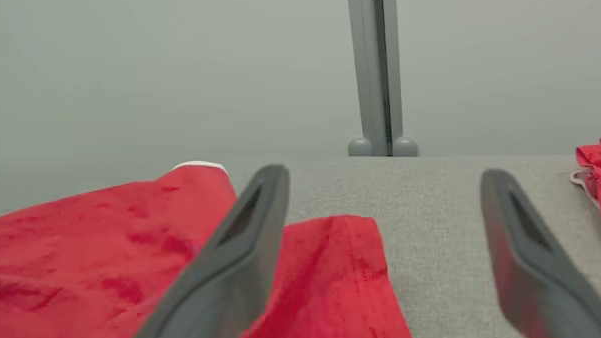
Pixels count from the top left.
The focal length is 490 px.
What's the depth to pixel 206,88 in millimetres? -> 804 millimetres
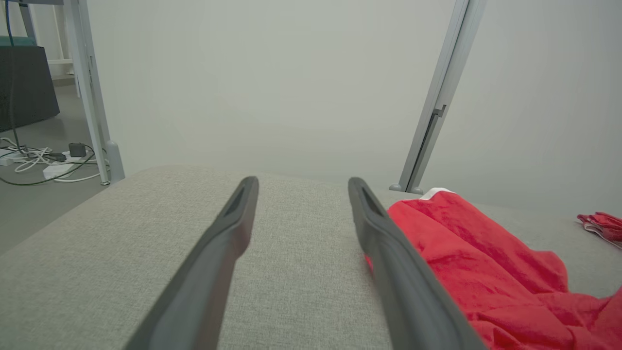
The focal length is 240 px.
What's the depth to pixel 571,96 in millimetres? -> 608 millimetres
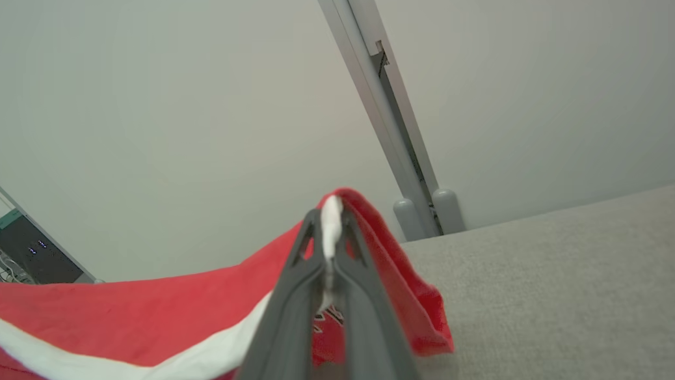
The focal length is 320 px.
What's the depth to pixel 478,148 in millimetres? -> 504 millimetres
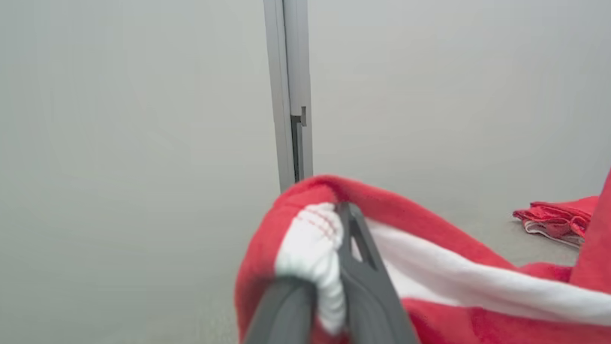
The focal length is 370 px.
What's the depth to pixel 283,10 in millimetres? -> 596 millimetres
